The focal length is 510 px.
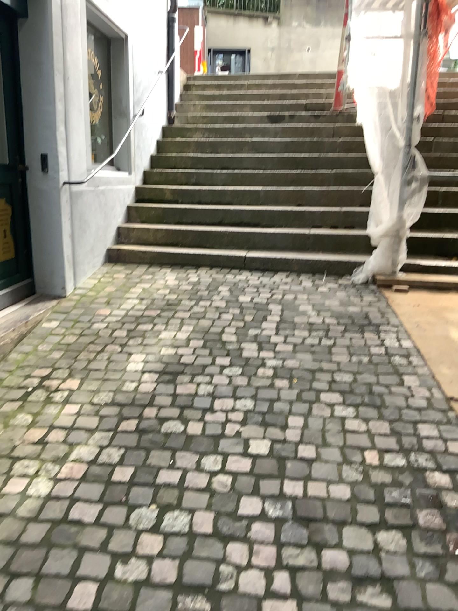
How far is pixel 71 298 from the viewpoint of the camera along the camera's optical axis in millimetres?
3648

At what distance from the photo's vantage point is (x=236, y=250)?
179 inches

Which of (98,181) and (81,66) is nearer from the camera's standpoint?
(81,66)

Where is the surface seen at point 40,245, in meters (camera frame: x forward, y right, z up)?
(3.60, -1.33, 0.37)

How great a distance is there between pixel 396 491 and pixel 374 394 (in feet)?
2.17

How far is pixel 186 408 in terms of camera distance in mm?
2395

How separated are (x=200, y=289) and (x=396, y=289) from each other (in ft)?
4.75

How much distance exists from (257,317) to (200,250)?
1415 mm

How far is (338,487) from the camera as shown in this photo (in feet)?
6.24

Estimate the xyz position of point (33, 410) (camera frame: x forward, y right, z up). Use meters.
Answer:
(2.39, -0.91, -0.52)

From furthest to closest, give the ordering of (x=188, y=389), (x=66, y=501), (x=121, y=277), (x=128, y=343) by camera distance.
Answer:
(x=121, y=277)
(x=128, y=343)
(x=188, y=389)
(x=66, y=501)

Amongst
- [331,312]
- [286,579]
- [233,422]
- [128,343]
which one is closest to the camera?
[286,579]

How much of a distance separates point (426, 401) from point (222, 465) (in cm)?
106

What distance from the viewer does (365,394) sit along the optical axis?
8.14 ft

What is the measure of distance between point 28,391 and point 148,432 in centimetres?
73

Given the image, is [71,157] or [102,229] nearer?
[71,157]

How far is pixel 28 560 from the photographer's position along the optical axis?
63.3 inches

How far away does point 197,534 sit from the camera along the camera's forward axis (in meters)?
1.70

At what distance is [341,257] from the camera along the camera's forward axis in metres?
4.27

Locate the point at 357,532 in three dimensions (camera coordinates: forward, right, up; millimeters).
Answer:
(1706, 435, -783)

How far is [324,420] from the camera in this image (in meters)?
2.29

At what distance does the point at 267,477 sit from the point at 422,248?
3029mm
